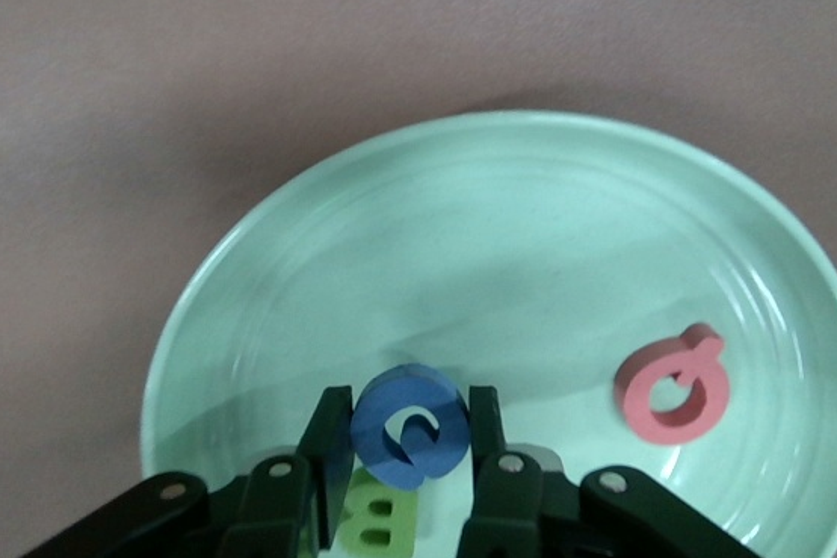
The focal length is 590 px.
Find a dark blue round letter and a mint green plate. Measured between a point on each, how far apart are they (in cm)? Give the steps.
Dark blue round letter: at (408, 430), depth: about 14.5 cm
Mint green plate: at (535, 250), depth: about 16.6 cm
Offset in the image plane: about 5.5 cm
Depth offset = 16.6 - 14.5 = 2.1 cm
Distance = sqrt(offset in the image plane^2 + depth offset^2) = sqrt(5.5^2 + 2.1^2) = 5.9 cm
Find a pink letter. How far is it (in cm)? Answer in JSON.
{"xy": [673, 383], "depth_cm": 17.8}
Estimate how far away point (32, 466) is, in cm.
18.8
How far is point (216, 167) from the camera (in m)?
0.16
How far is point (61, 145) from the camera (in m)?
0.16
